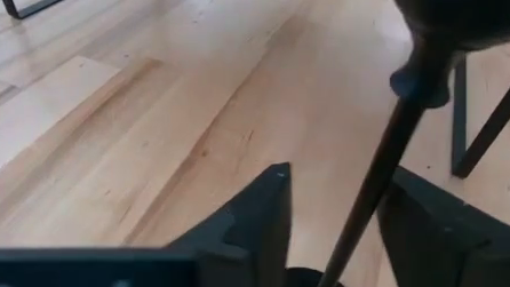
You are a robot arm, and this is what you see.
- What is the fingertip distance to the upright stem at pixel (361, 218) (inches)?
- 0.7 in.
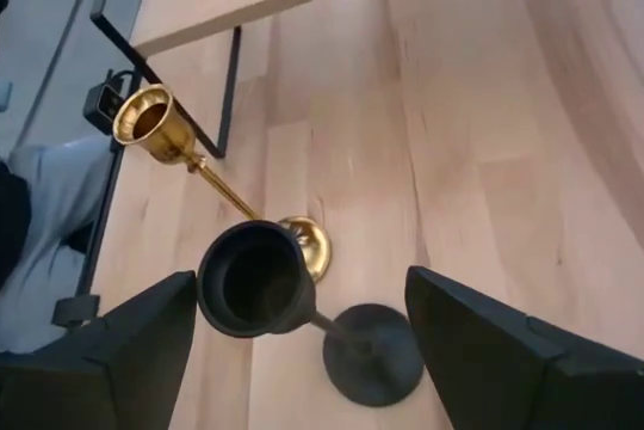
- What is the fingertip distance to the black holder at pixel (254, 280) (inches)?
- 0.9 in.
